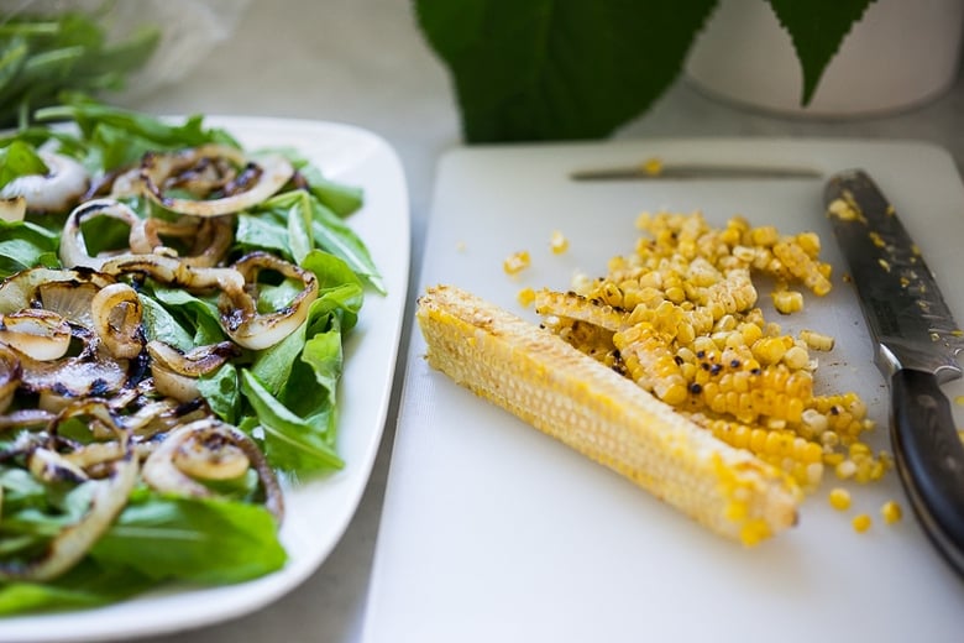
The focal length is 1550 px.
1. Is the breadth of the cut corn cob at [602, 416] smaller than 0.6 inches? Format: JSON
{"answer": false}
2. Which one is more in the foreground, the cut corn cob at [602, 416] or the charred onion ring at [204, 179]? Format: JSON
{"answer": "cut corn cob"}
